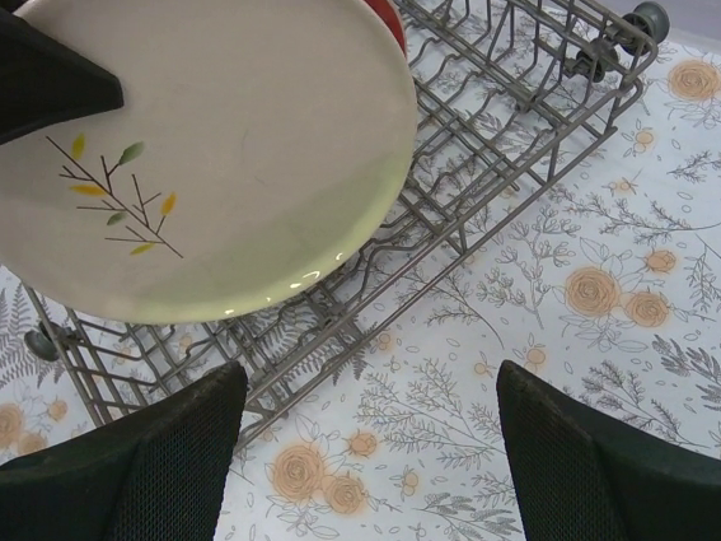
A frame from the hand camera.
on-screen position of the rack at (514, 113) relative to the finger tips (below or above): above
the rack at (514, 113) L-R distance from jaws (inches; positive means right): +4.6
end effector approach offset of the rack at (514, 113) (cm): 30.9
